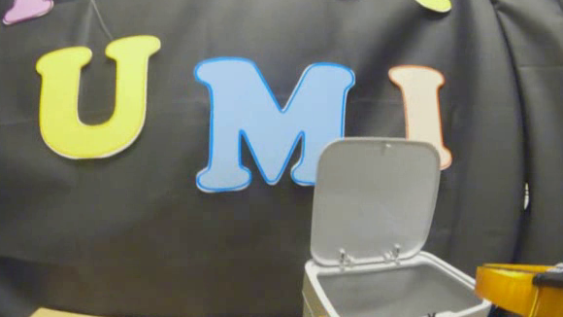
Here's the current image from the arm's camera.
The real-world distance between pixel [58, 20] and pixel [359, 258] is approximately 94.9 centimetres.
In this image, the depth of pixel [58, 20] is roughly 60.4 centimetres.
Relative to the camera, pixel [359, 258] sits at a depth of 44.6 centimetres.
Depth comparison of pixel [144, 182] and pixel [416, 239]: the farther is pixel [144, 182].
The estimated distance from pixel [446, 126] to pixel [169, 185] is 72.1 centimetres.
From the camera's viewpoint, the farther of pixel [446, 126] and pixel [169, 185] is pixel [446, 126].
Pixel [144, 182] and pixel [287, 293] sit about 44.4 centimetres from each other.
